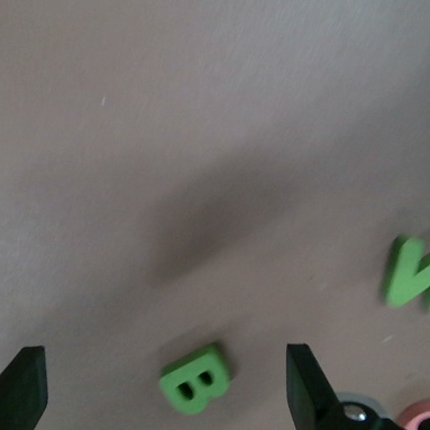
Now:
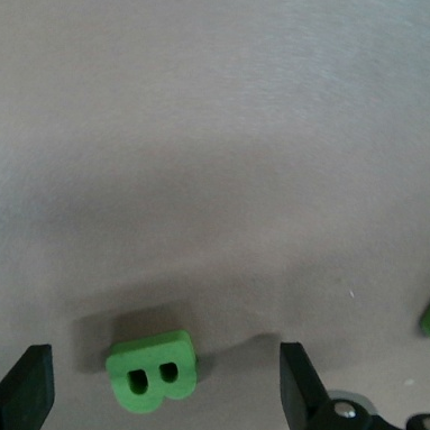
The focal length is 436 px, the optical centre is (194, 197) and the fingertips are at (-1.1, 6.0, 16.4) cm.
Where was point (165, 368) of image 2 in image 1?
[203, 376]
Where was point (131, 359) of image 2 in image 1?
[177, 376]
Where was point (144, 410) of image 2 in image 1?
[196, 410]
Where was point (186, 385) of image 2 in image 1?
[221, 385]
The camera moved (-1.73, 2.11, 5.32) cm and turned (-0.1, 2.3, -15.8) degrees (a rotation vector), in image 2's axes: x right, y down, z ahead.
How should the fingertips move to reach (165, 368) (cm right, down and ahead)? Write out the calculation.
Match in image 1: (203, 376)
Lens distortion: small
Without the rotation = (203, 376) rotated by (0.1, -2.3, 15.8) degrees = (137, 369)
Disparity in x = 137 − 165 = -28 px
Pixels from centre = 137 − 194 = -57 px
Depth = (focal length × move right − pixels from centre × move ahead) / disparity = (436 × (-1.73) − (-57) × 5.32) / (-28) = (-754.28 − (-303.24)) / (-28) = -451.04 / (-28) = 16.1 cm
Right of the camera = (x − centre x) × depth / focal length = (165 − 194) × 16.1 / 436 = -1.1 cm
Down from the camera = (y − centre y) × depth / focal length = (368 − 197) × 16.1 / 436 = 6.3 cm
Offset = (right, down, depth) − fingertips = (-1.1, 6.3, 16.1) − (-1.1, 6.0, 16.4) = (0.0, 0.3, -0.3) cm
Would the fingertips close on that exact spot? yes
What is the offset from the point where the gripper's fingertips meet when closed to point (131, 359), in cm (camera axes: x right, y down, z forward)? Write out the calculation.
Match in image 1: (177, 376)
Lens distortion: small
Without the rotation = (177, 376) rotated by (0.1, -2.3, 15.8) degrees = (111, 362)
Disparity in x = 111 − 131 = -20 px
Pixels from centre = 111 − 194 = -83 px
Depth = (focal length × move right − pixels from centre × move ahead) / disparity = (436 × (-1.73) − (-83) × 5.32) / (-20) = (-754.28 − (-441.56)) / (-20) = -312.72 / (-20) = 15.6 cm
Right of the camera = (x − centre x) × depth / focal length = (131 − 194) × 15.6 / 436 = -2.3 cm
Down from the camera = (y − centre y) × depth / focal length = (359 − 197) × 15.6 / 436 = 5.8 cm
Offset = (right, down, depth) − fingertips = (-2.3, 5.8, 15.6) − (-1.1, 6.0, 16.4) = (-1.2, -0.2, -0.8) cm
Would the fingertips close on that exact spot? yes
